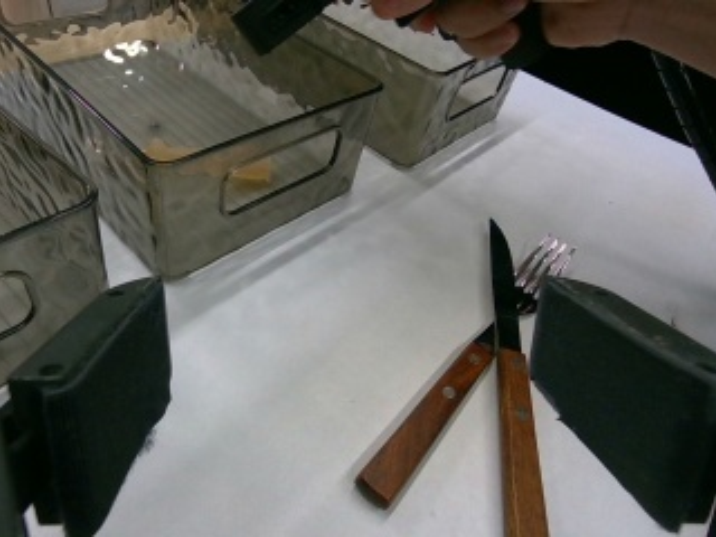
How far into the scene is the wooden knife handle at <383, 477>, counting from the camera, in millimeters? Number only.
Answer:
192
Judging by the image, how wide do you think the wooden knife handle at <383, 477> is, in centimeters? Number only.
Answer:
1.5
